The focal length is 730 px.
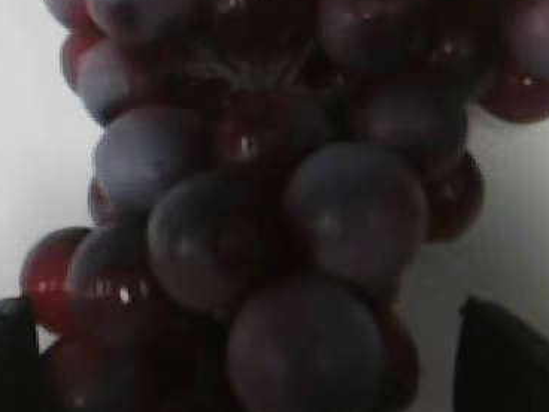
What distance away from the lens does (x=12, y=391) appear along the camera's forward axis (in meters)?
0.107

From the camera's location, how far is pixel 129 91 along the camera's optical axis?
110 mm

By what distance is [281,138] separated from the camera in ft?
0.320

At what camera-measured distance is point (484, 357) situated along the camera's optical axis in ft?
0.361

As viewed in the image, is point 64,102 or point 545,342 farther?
point 64,102

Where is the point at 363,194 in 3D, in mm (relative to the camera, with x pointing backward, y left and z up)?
(-89, -11, 1)

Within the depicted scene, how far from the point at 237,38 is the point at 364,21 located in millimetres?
19

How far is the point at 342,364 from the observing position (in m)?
0.084

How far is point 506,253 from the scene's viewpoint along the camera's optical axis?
15.7 cm

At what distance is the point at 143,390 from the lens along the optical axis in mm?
100

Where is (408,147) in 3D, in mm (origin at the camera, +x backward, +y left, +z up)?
(-105, -19, 8)

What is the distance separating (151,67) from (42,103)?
0.049m

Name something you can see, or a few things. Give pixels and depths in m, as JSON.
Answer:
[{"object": "grape", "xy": [336, 45], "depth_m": 0.104}]

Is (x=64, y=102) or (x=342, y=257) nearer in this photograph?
(x=342, y=257)

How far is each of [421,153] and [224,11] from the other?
0.115ft

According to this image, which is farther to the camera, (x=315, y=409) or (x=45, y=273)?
(x=45, y=273)

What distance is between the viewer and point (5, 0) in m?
0.146
